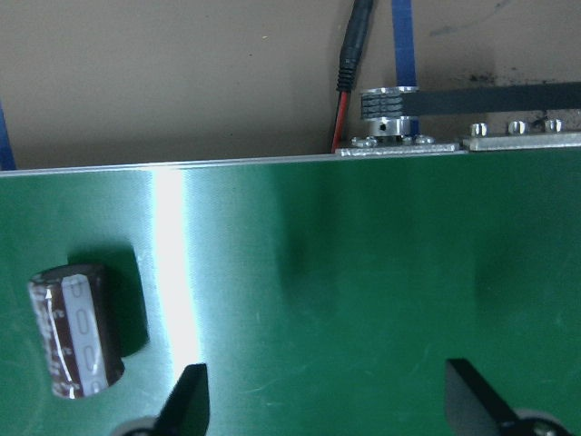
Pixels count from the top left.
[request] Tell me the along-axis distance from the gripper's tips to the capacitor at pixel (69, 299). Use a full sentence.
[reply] Along the gripper's pointing direction, the capacitor at pixel (69, 299) lies ahead of the fingertips by 23 millimeters.
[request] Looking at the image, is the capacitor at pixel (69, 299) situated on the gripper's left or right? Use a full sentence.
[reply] For alignment with the capacitor at pixel (69, 299), the direction of travel is left.
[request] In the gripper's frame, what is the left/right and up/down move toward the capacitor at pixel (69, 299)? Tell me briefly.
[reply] Go 108 millimeters to the left and 22 millimeters up.
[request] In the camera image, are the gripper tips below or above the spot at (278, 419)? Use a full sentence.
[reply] In the camera image, the gripper tips are above the spot at (278, 419).
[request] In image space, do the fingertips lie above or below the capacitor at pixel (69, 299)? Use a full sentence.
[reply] The fingertips appear below the capacitor at pixel (69, 299) in the 2D image.
